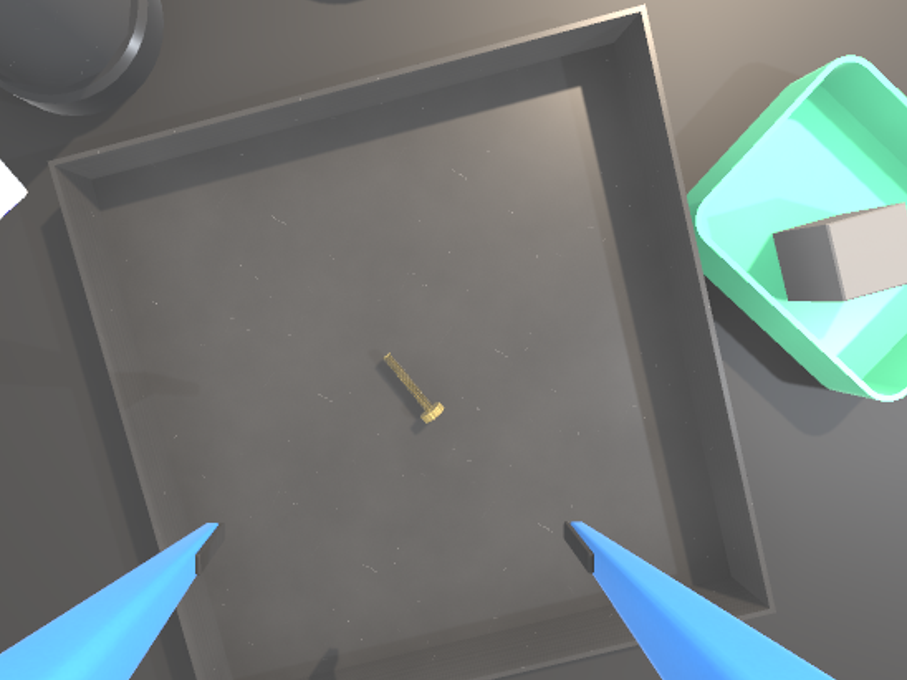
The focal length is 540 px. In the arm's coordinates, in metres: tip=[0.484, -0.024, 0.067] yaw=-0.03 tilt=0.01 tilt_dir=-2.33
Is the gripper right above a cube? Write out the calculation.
Cube: pixel (848, 255)
Spot straight below the gripper: (395, 424)
Offset right in the picture ≈ 0.197 m
Offset up in the picture ≈ 0.082 m
Picture right, in the arm's axes = (cos(yaw), sin(yaw)) = (cos(-0.03), sin(-0.03)) = (1.000, -0.030)
Picture up, in the arm's axes = (-sin(yaw), cos(yaw)) = (0.030, 1.000)
Move = offset right * picture right + offset up * picture up = 0.197 * (1.000, -0.030) + 0.082 * (0.030, 1.000) = (0.199, 0.076) m
Goal = tip + move = (0.484, -0.024) + (0.199, 0.076) = (0.683, 0.052) m
Length of the move = sqrt(0.199^2 + 0.076^2) = 0.213 m
Lined up (within 0.02 m)? 0.213 >= 0.02, so no
